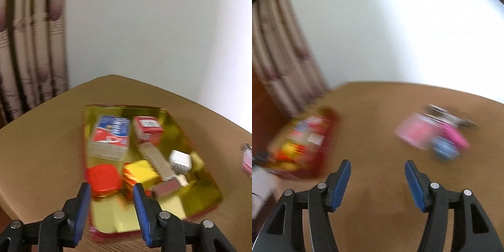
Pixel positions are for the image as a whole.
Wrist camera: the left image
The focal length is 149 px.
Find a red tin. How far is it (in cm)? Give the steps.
Location: (104, 179)
Endpoints: (98, 165), (109, 196)
Span in pixels = sqrt((109 - 98)**2 + (196 - 165)**2) = 33 px
Actual span ~ 4.9 cm
Distance from the camera = focal length * actual span / span in pixels = 149 * 4.9 / 33 = 22.1 cm
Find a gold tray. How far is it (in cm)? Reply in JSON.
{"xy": [114, 218], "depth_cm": 19.1}
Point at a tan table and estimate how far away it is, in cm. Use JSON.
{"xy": [29, 161], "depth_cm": 24.5}
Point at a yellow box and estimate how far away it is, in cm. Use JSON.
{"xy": [141, 173], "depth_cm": 18.5}
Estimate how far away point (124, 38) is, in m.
0.52
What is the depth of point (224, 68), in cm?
38.5
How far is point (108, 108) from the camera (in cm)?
30.5
